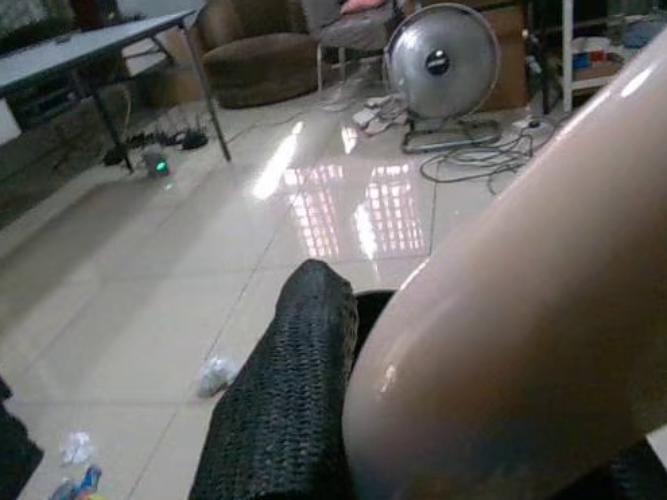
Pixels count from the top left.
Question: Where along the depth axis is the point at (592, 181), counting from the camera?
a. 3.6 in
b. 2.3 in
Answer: b. 2.3 in

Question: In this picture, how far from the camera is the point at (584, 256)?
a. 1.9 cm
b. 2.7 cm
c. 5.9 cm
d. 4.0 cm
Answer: c. 5.9 cm

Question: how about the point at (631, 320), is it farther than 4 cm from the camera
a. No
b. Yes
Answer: b. Yes

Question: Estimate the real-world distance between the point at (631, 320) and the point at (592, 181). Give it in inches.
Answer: 0.6 in

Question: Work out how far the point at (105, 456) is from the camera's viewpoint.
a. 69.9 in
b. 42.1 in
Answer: b. 42.1 in

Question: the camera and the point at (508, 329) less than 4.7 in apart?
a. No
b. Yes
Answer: b. Yes

